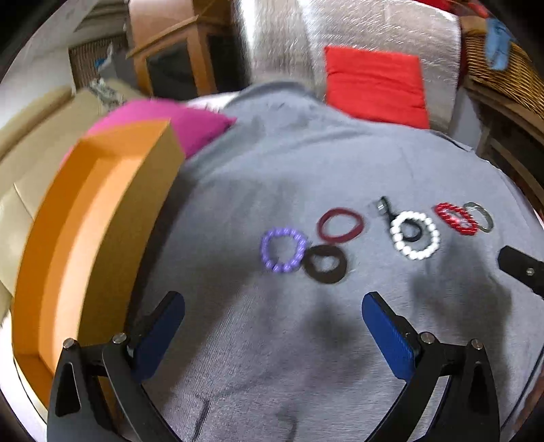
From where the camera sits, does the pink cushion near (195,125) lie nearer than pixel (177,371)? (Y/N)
N
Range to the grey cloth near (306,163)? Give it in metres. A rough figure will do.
around 0.33 metres
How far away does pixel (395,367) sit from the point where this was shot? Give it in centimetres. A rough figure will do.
around 6 centimetres
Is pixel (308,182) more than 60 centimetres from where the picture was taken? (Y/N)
N
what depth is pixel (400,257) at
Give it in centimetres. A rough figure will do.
around 19 centimetres
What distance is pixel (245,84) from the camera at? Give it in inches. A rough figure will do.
around 32 inches
